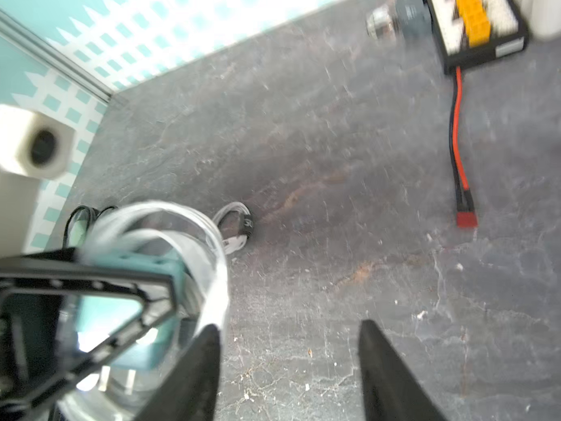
(1) Tell me the distance between the surface at 207,94 and the surface at 195,316.
Solution: roughly 431 mm
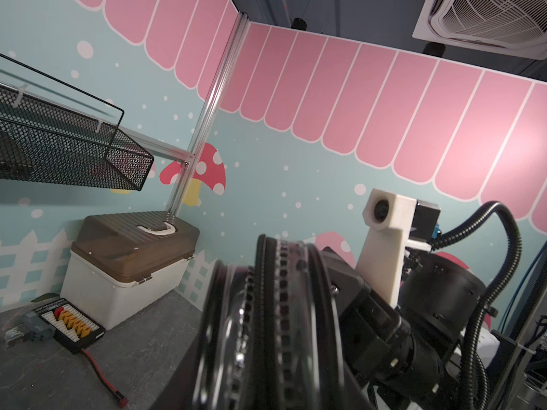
(2) Tell me the distance between the surface at 422,295 and the surface at 527,314.
Solution: roughly 552 mm
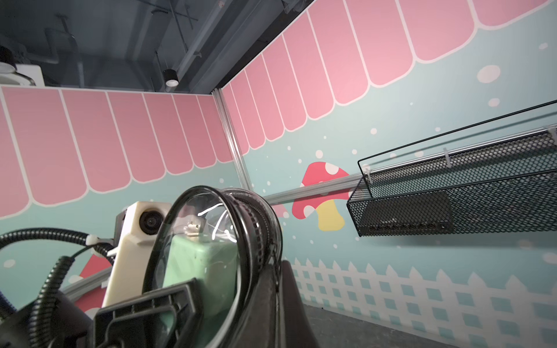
(3) Tell me the distance between the surface at 411,266 and the surface at 51,111.
Solution: roughly 1075 mm
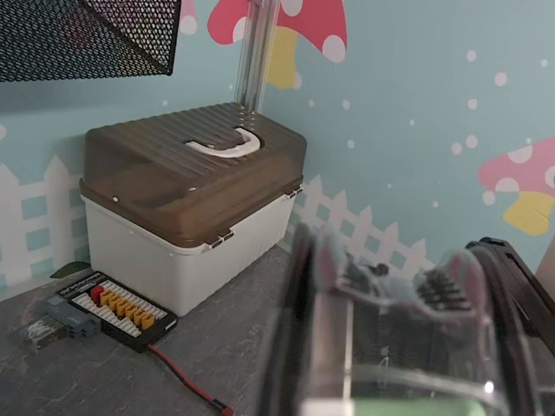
(4) Tell me the distance between the surface at 143,349 and the surface at 422,14.
Solution: roughly 611 mm
